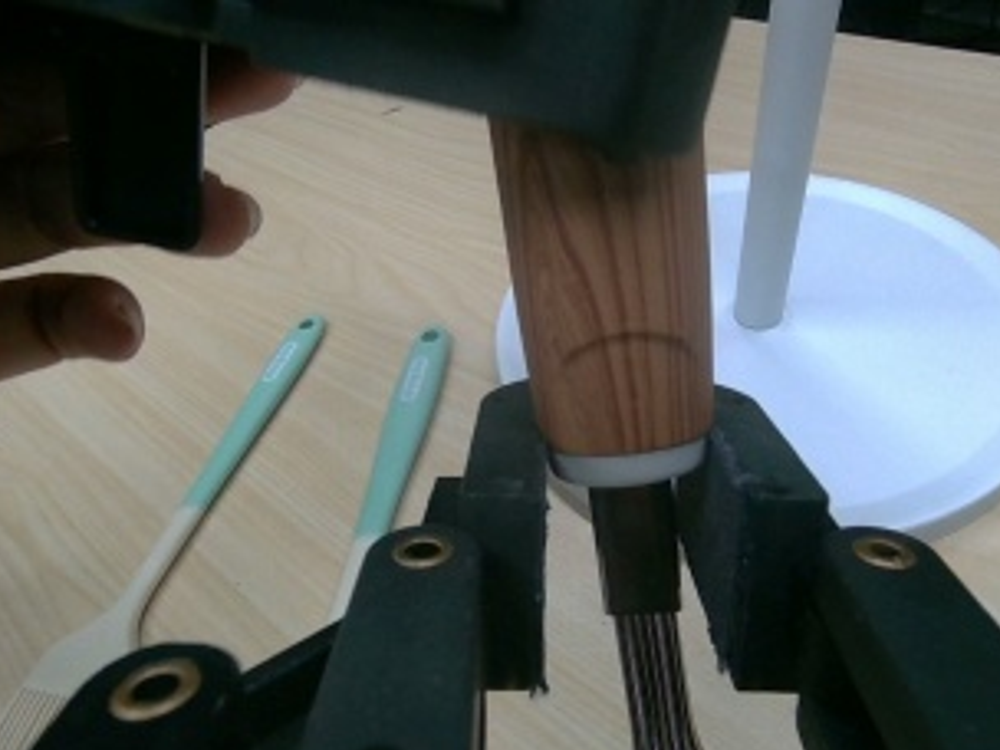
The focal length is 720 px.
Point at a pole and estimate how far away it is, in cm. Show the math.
Position in the image: (777, 149)
Edge pixels: (755, 159), (810, 167)
Size in pixels = √((810 - 755)² + (167 - 159)²) = 56 px
Real size ≈ 1.7 cm
Distance from the camera = focal length × real size / size in pixels = 720 × 1.7 / 56 = 21.9 cm
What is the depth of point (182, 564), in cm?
24.7
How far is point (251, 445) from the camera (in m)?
0.279
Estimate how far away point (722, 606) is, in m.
0.079
